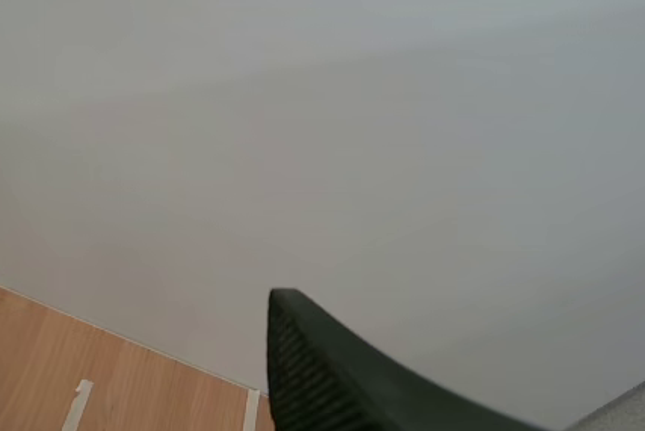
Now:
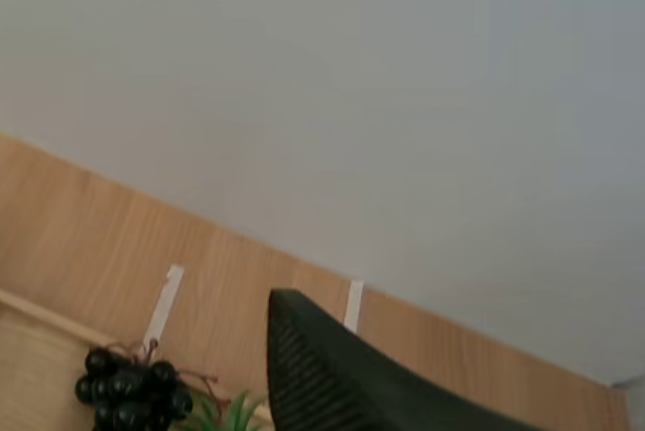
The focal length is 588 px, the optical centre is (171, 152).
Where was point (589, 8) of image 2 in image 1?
[404, 154]
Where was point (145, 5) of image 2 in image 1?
[65, 141]
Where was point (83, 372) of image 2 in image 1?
out of view
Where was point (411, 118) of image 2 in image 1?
[286, 239]
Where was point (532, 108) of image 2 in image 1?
[377, 230]
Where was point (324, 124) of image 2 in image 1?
[216, 245]
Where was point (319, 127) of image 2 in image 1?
[212, 247]
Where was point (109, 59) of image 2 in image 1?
[30, 186]
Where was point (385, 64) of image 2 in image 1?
[262, 194]
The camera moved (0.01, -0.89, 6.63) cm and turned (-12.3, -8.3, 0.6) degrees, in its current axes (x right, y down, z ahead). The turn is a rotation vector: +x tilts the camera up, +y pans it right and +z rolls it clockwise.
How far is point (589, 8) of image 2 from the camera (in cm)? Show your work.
Match in image 1: (404, 154)
Lens distortion: too large to triangulate
Depth by eye: about 30.0 cm
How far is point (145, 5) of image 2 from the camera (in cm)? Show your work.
Match in image 1: (65, 141)
Lens distortion: small
Corrected for the turn = (65, 141) rotated by (12.3, 8.3, -0.6) degrees = (149, 14)
Shift in y = 14 - 5 = 9 px, too small to triangulate
Depth by eye: about 39.3 cm
